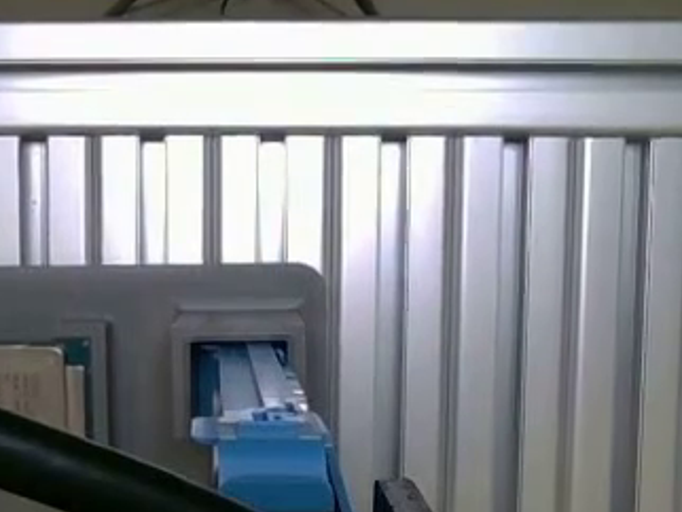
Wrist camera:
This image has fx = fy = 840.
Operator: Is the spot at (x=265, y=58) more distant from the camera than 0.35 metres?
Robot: No
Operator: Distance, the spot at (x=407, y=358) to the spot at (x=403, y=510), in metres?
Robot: Roughly 0.145 metres
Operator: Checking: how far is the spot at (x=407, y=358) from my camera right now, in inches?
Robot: Roughly 11.2 inches
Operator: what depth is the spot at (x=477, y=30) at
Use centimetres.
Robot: Roughly 28.6 centimetres
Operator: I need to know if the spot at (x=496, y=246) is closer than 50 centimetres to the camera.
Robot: Yes
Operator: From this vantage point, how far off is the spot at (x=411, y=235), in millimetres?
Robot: Roughly 286 millimetres
